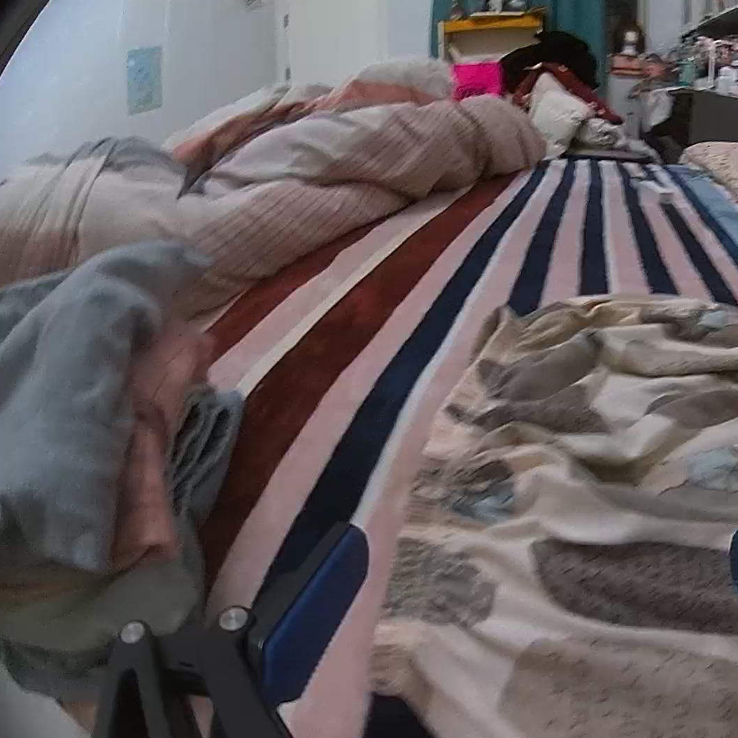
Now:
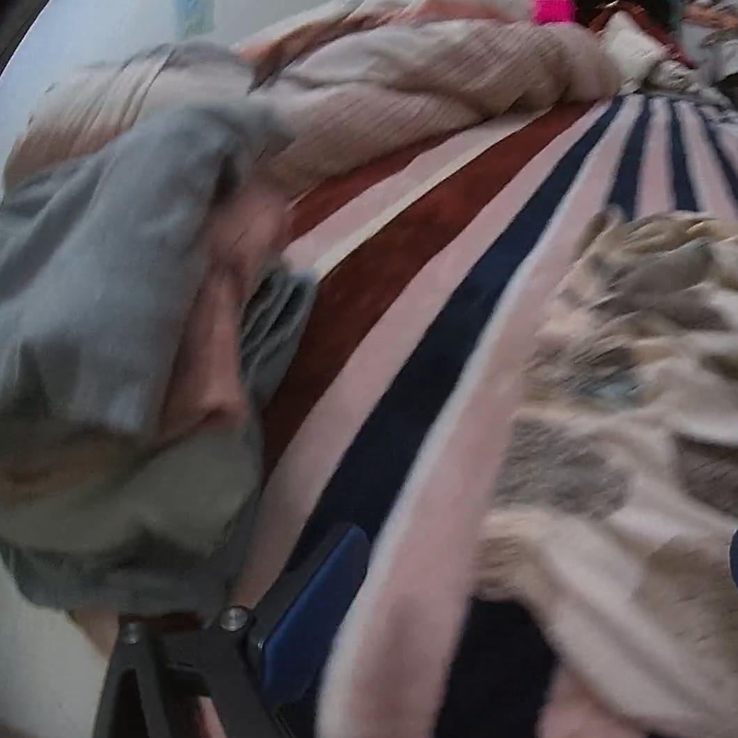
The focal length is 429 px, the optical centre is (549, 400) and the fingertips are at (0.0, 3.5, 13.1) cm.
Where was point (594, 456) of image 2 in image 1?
[465, 571]
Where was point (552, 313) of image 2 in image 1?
[438, 428]
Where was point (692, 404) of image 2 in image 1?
[564, 509]
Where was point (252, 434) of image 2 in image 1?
[191, 556]
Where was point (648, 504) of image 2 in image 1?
[513, 611]
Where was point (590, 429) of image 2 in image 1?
[461, 547]
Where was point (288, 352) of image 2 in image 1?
[219, 473]
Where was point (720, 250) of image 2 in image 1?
[611, 336]
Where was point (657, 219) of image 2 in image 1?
[555, 308]
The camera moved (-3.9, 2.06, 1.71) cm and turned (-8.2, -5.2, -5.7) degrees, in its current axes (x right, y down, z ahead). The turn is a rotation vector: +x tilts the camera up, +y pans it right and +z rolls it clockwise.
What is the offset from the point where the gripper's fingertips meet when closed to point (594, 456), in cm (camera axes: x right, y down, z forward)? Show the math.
Same point in image 1: (465, 571)
Lens distortion: too large to triangulate
Estimated depth ≈ 14.7 cm
Right of the camera = (x − centre x) × depth / focal length = (594 − 549) × 14.7 / 429 = 1.5 cm
Down from the camera = (y − centre y) × depth / focal length = (456 − 400) × 14.7 / 429 = 1.9 cm
Offset = (right, down, depth) − fingertips = (1.5, 1.9, 14.7) − (0.0, 3.5, 13.1) = (1.5, -1.6, 1.6) cm
Between the fingers? no
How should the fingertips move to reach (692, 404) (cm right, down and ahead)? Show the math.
Same point in image 1: (564, 509)
Lens distortion: small
With the camera's turn undone = (564, 509) rotated by (8.2, 5.2, 5.7) degrees = (595, 449)
Shift in x = 595 − 692 = -97 px
Pixels from centre = 595 − 549 = 46 px
Depth = (focal length × move right − pixels from centre × move ahead) / shift = (429 × (-3.9) − 46 × 1.71) / (-97) = (-1673.1 − 78.66) / (-97) = -1751.76 / (-97) = 18.1 cm
Right of the camera ≈ 6.2 cm
Down from the camera ≈ 0.2 cm
Offset = (right, down, depth) − fingertips = (6.2, 0.2, 18.1) − (0.0, 3.5, 13.1) = (6.2, -3.3, 5.0) cm
Between the fingers? no
